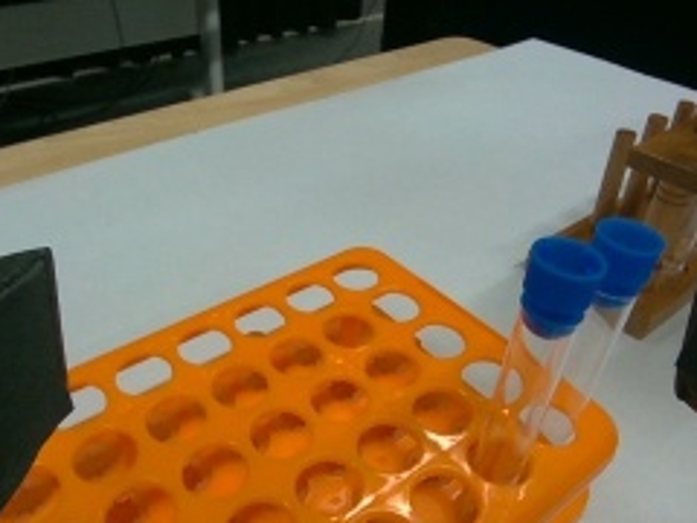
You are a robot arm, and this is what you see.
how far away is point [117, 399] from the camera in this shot 191 millimeters.
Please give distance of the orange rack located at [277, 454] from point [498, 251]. The distance is about 207 millimeters.
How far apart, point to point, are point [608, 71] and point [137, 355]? About 548 millimeters, straight-line.
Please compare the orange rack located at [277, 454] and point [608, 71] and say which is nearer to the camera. Pretty sure it's the orange rack located at [277, 454].
